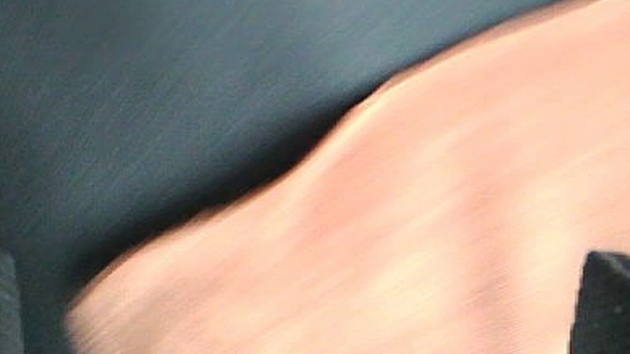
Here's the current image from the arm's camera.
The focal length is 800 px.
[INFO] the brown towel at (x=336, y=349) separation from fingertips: 6.1 in
